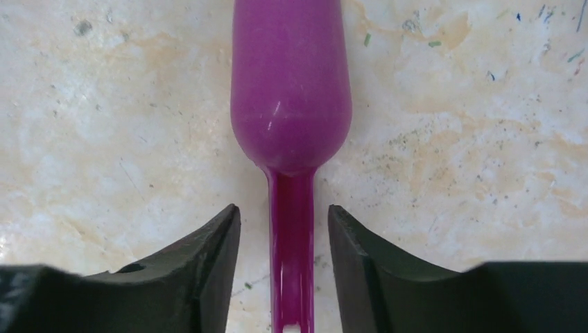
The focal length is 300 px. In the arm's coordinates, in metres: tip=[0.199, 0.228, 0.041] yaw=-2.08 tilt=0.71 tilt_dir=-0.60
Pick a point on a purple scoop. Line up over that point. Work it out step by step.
Purple scoop: pixel (290, 94)
Going straight down, the gripper lands at: (286, 209)
Gap right in the picture ≈ 0.001 m
Gap up in the picture ≈ 0.054 m
Picture right, in the arm's axes = (cos(yaw), sin(yaw)) = (cos(-2.08), sin(-2.08)) = (-0.487, -0.873)
Picture up, in the arm's axes = (-sin(yaw), cos(yaw)) = (0.873, -0.487)
Move = gap right × picture right + gap up × picture up = 0.001 × (-0.487, -0.873) + 0.054 × (0.873, -0.487) = (0.047, -0.027) m
New position = tip + move = (0.199, 0.228) + (0.047, -0.027) = (0.246, 0.201) m
Distance to move = √(0.047² + (-0.027)²) = 0.054 m
Lined up already (within 0.02 m)? 0.054 ≥ 0.02, so no
